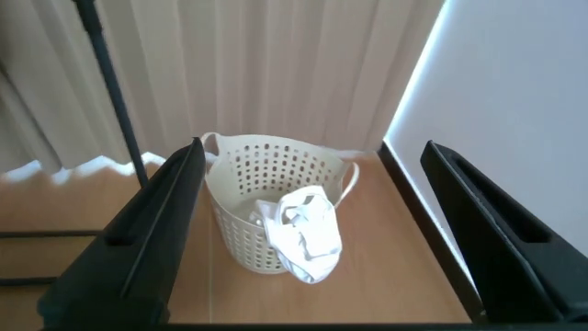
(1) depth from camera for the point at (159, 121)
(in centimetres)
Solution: 121.8
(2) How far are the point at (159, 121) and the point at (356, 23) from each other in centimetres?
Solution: 86.3
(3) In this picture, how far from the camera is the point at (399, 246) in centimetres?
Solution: 116.1
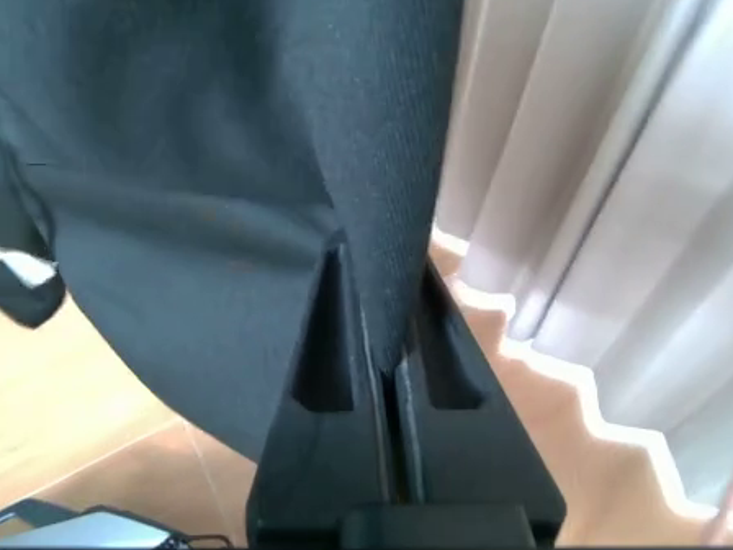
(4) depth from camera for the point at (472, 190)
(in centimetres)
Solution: 140.5
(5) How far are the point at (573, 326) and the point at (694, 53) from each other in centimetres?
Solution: 66.4
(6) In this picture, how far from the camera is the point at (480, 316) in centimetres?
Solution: 143.0
